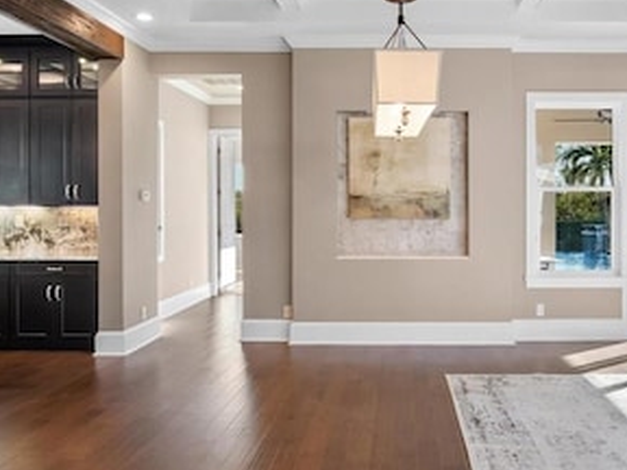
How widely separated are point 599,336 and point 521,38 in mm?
2995

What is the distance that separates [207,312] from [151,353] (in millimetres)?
2308

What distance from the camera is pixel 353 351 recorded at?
6.29 m

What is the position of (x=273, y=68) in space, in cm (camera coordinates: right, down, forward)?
(-36, -165, 688)

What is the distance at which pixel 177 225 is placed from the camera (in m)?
9.14

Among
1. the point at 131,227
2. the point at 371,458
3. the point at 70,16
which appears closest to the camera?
the point at 371,458

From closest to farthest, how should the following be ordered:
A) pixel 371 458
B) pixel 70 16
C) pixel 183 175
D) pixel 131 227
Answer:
1. pixel 371 458
2. pixel 70 16
3. pixel 131 227
4. pixel 183 175

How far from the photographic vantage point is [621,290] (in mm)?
6466

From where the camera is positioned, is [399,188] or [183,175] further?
[183,175]

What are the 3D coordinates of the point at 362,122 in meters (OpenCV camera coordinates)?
(0.49, -1.08, 6.61)

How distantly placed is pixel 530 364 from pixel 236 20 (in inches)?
155

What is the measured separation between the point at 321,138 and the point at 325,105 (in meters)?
0.31

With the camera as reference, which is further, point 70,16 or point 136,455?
point 70,16

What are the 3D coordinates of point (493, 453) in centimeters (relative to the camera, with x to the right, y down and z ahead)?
(96, 116, 361)

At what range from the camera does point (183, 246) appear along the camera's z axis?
30.7ft

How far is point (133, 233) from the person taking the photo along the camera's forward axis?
6.78 meters

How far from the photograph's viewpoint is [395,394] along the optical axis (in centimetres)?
484

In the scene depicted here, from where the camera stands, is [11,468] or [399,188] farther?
[399,188]

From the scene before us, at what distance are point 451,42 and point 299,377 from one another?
333 cm

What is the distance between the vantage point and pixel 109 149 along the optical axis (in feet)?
21.6

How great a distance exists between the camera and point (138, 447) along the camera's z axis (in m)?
4.06

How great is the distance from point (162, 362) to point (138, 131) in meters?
2.21

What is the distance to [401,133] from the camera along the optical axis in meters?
4.46
